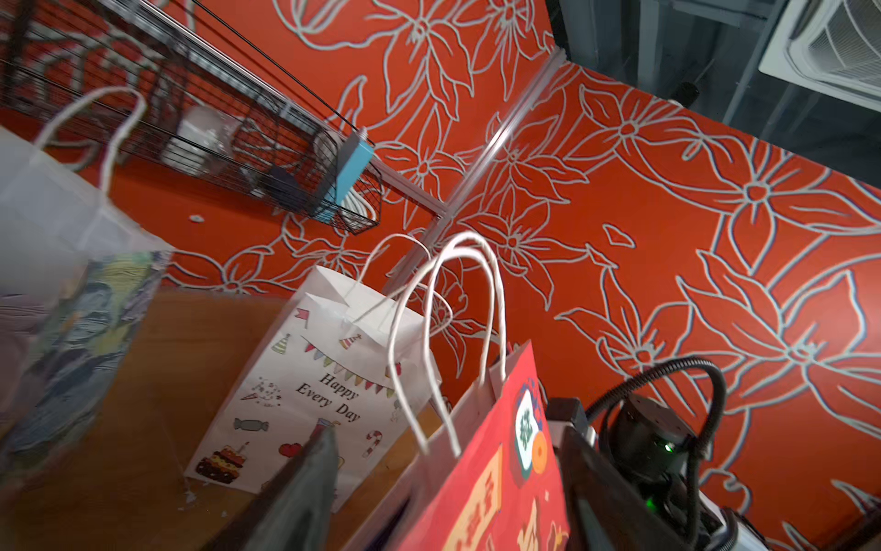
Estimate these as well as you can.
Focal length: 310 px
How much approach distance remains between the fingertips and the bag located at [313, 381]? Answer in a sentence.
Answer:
Projected onto the approach axis, the distance from the fingertips to the bag located at [313, 381] comes to 0.225 m.
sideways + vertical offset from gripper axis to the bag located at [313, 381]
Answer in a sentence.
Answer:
It's 0.168 m to the left and 0.211 m down in the gripper's frame.
